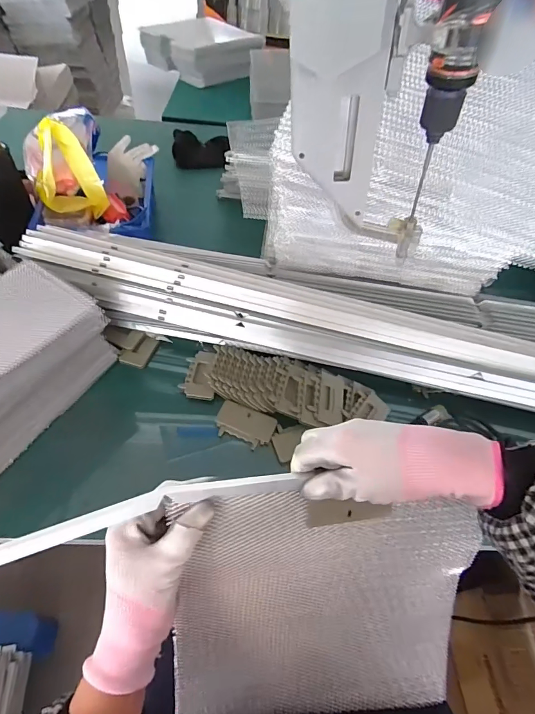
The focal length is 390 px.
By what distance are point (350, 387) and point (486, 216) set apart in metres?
0.29

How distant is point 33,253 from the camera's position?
55.6 centimetres

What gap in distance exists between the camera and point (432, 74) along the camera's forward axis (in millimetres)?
268

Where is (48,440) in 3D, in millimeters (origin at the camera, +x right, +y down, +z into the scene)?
(-312, 119, 551)

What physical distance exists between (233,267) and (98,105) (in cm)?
212.5

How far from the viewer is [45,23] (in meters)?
1.70

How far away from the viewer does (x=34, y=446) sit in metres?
0.54

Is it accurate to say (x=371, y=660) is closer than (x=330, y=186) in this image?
No

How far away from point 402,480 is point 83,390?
1.567 feet

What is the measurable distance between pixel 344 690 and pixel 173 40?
165.8 centimetres

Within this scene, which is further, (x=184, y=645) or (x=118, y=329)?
(x=118, y=329)

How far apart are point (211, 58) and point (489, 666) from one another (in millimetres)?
1673

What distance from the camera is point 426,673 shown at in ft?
1.53

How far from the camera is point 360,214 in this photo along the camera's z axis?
348mm

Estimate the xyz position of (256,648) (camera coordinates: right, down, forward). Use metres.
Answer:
(-0.013, 0.350, 0.466)

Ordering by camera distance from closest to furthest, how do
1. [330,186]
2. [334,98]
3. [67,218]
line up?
[334,98] → [330,186] → [67,218]

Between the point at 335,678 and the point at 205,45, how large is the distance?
1.56 meters

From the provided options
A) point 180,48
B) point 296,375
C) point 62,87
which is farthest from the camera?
point 62,87

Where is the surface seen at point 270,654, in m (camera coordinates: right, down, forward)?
(0.003, 0.356, 0.464)

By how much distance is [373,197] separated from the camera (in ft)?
1.43

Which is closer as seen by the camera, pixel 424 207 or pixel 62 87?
pixel 424 207

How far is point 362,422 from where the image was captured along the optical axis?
1.058ft

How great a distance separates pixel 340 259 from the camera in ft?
1.89
